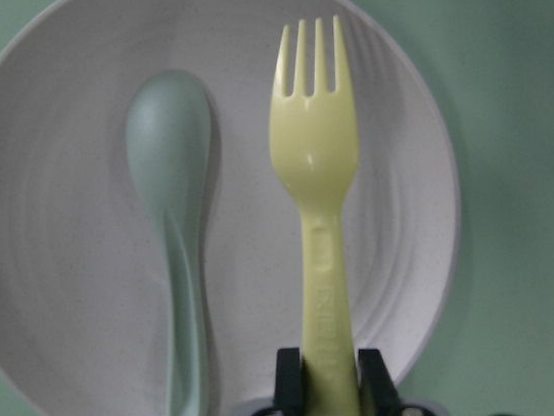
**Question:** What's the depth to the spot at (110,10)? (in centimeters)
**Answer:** 18 centimeters.

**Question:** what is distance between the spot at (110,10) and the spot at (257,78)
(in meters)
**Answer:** About 0.06 meters apart.

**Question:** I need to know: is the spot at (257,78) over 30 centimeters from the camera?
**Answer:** no

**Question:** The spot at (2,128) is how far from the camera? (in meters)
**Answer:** 0.19 meters, roughly.

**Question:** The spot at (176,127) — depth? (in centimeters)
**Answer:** 19 centimeters from the camera.

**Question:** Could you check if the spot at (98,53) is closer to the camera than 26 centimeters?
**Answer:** yes

